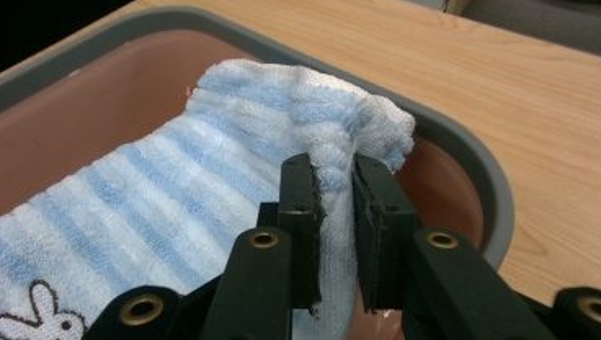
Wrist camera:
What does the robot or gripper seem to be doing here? Picking up or placing a towel
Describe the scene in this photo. A black gripper is pinching a blue and white striped towel with a rabbit design on it. The towel is in or over a brownish container with a grey rim. The container sits on a light wood-grain surface.
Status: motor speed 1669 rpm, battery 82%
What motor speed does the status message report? 1669 rpm
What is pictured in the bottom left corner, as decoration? A white rabbit
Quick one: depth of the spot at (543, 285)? 17.0 centimeters.
